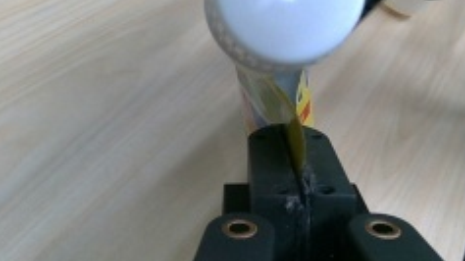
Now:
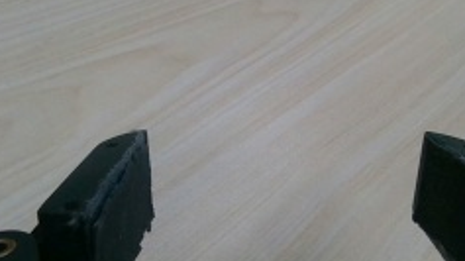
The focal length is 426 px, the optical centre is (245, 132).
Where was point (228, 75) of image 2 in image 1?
[71, 153]
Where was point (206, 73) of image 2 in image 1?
[50, 154]
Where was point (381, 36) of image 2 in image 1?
[220, 85]
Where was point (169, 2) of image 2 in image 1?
[10, 75]
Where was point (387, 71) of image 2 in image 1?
[222, 124]
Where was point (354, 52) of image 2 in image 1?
[193, 107]
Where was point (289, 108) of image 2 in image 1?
[128, 180]
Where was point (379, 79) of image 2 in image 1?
[214, 134]
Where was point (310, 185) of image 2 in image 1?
[145, 256]
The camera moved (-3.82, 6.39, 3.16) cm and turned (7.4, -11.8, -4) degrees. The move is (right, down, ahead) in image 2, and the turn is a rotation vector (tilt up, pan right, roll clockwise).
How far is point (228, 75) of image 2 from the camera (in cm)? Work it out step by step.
Same point in image 1: (71, 153)
Lens distortion: small
Corrected for the turn = (71, 153) rotated by (-7.4, 11.8, 4) degrees = (162, 197)
Shift in y = 197 - 75 = 122 px
Pixels from centre = 197 - 132 = 65 px
Depth = (focal length × move down - pixels from centre × move ahead) / shift = (426 × 6.39 - 65 × 3.16) / 122 = (2722.14 - 205.4) / 122 = 2516.74 / 122 = 20.6 cm
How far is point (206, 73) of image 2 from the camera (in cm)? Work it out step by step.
Same point in image 1: (50, 154)
Lens distortion: small
Corrected for the turn = (50, 154) rotated by (-7.4, 11.8, 4) degrees = (144, 197)
Shift in y = 197 - 73 = 124 px
Pixels from centre = 197 - 132 = 65 px
Depth = (focal length × move down - pixels from centre × move ahead) / shift = (426 × 6.39 - 65 × 3.16) / 124 = (2722.14 - 205.4) / 124 = 2516.74 / 124 = 20.3 cm
